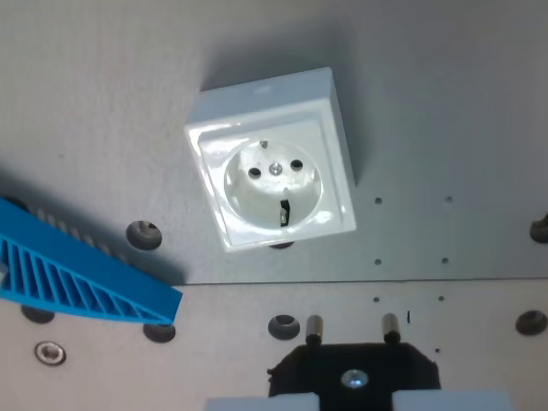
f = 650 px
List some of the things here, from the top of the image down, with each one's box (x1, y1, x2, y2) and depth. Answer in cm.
1. white power socket: [186, 68, 356, 251]; 27.8 cm
2. blue plastic part: [0, 199, 182, 324]; 31.0 cm

